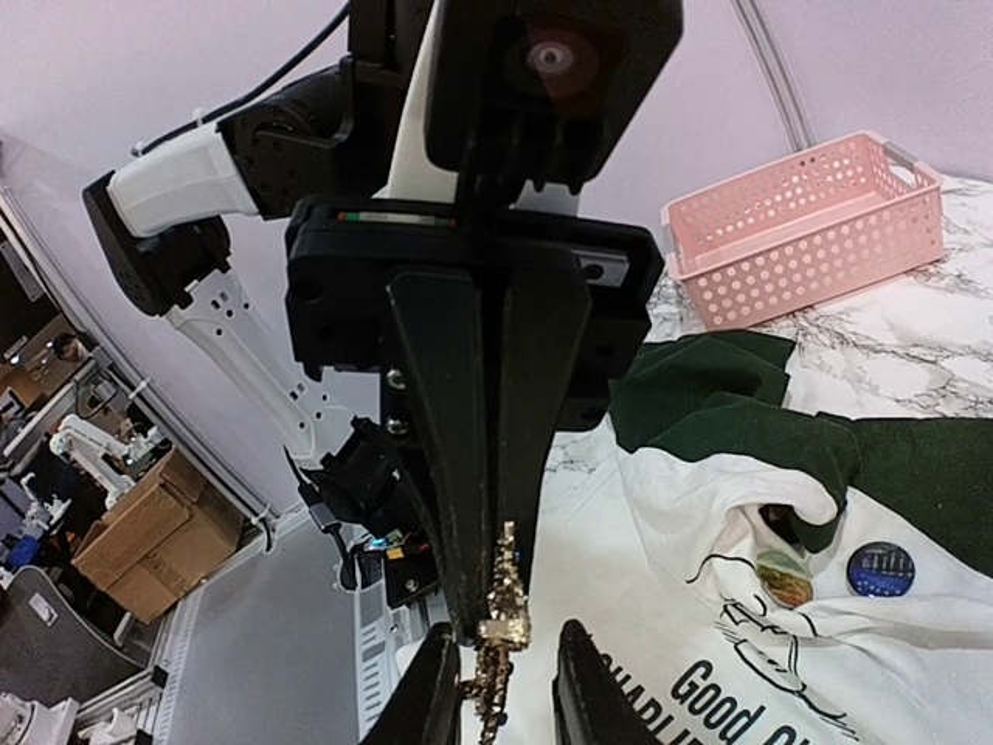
Q: Measuring the gap starting at the gripper and ending at the smaller badge at column 787, row 581, which direction would the ruler point, from the camera's view, left or right?
A: right
Q: If the gripper moved right, as seen from its wrist camera, would that carry it toward the smaller badge at column 787, row 581?
A: yes
Q: Drag the blue round badge at column 880, row 567 horizontally toward the nearest side edge of the frame. Which of its sides is at the back, right or left?
A: left
